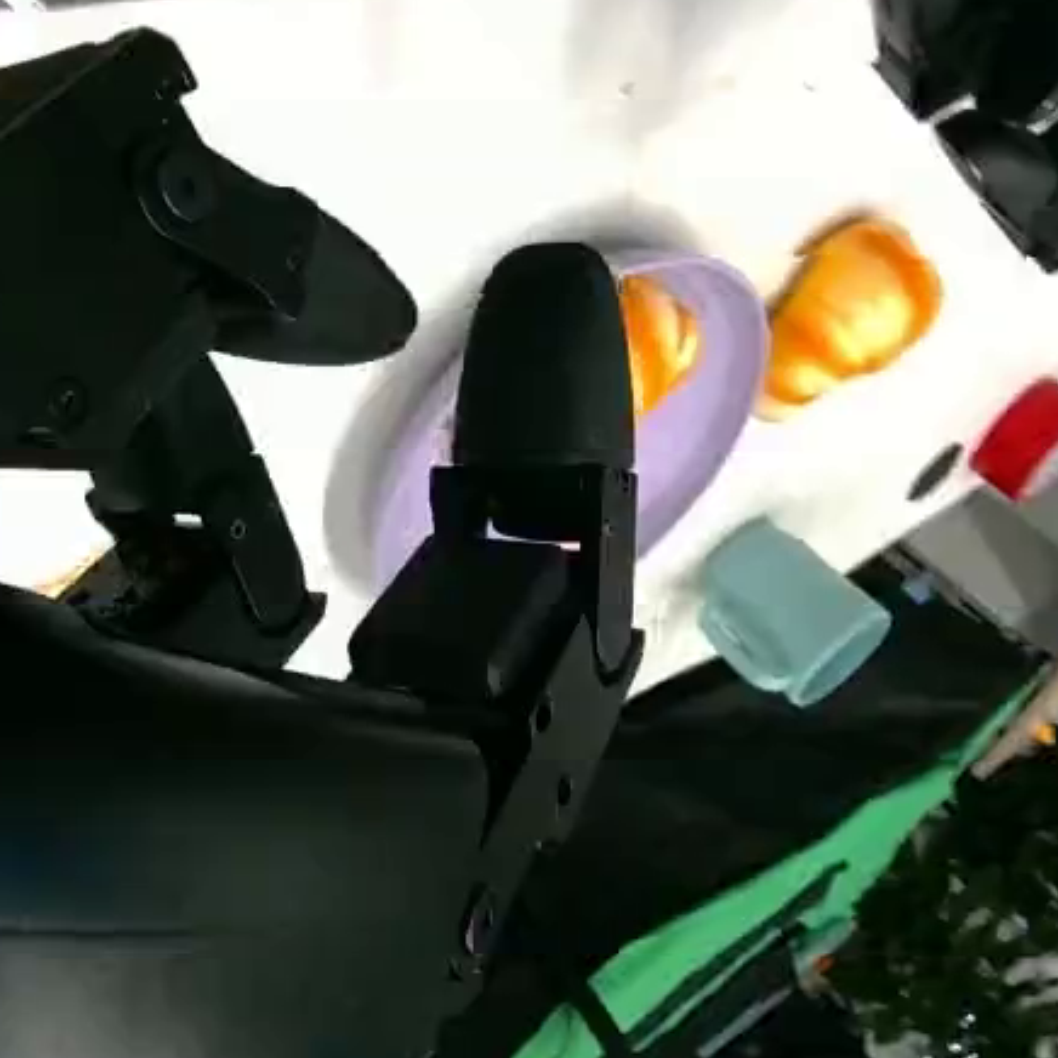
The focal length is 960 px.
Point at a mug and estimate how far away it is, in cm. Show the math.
Pixel: (785, 617)
Edges: (708, 558), (852, 673)
Size in pixels = sqrt((852 - 708)^2 + (673 - 558)^2) = 184 px
Actual size ≈ 11.3 cm
Distance from the camera = focal length * actual size / size in pixels = 960 * 11.3 / 184 = 59.0 cm
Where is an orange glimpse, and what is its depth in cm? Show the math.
Pixel: (860, 302)
Edges: (797, 276), (868, 371)
Size in pixels = sqrt((868 - 797)^2 + (371 - 276)^2) = 119 px
Actual size ≈ 5.5 cm
Distance from the camera = focal length * actual size / size in pixels = 960 * 5.5 / 119 = 44.4 cm
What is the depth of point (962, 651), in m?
1.141
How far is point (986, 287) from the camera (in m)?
0.552
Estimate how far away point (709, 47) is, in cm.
30.0
